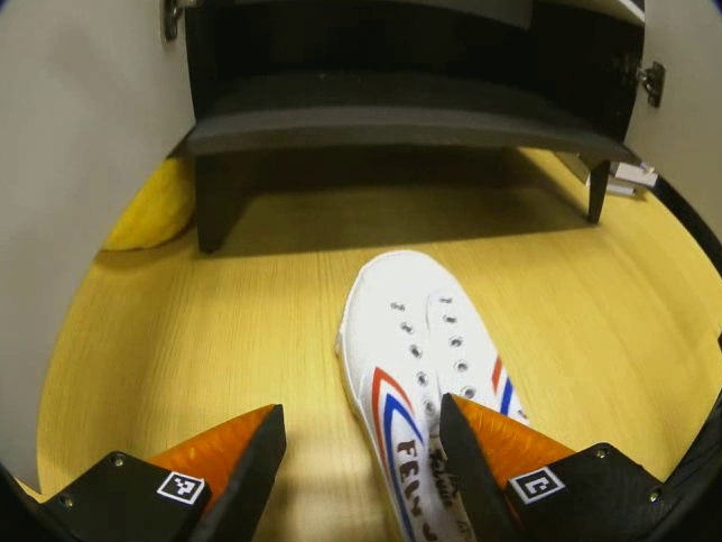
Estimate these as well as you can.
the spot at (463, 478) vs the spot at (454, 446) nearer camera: The spot at (463, 478)
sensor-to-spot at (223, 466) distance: 9.7 cm
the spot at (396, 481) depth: 14.0 cm
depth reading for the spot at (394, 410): 15.9 cm
